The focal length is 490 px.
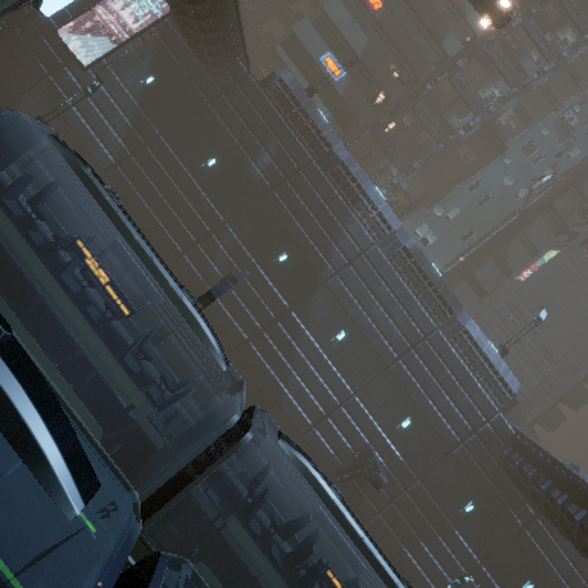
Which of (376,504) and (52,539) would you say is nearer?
(52,539)

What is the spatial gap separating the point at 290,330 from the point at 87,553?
22161 millimetres

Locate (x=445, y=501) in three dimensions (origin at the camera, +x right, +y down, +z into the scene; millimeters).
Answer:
(8689, 11522, 29055)

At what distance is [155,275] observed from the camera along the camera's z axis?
35.9ft

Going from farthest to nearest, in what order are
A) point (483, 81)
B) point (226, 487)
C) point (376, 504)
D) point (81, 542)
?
point (483, 81)
point (376, 504)
point (226, 487)
point (81, 542)

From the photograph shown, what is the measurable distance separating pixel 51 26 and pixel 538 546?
39771 millimetres

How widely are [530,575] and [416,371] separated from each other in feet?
44.2

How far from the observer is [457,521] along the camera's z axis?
2918 cm

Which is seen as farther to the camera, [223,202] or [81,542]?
[223,202]

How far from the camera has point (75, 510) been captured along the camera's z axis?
4502 millimetres

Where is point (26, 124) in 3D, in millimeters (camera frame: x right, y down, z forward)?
(-5857, -3793, 10843)

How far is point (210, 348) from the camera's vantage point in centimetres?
1114

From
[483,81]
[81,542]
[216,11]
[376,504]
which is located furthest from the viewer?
[483,81]

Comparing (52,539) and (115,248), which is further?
(115,248)

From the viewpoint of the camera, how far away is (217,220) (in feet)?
88.7

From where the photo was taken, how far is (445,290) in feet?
93.5

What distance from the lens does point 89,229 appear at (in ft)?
87.3

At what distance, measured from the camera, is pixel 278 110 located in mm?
26906

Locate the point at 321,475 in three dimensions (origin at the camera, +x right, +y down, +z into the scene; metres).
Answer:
(0.67, 3.97, 11.66)

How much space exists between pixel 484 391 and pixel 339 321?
9.51m

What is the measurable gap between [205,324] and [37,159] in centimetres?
2068

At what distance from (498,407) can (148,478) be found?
23.4 m

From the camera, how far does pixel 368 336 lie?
91.3ft
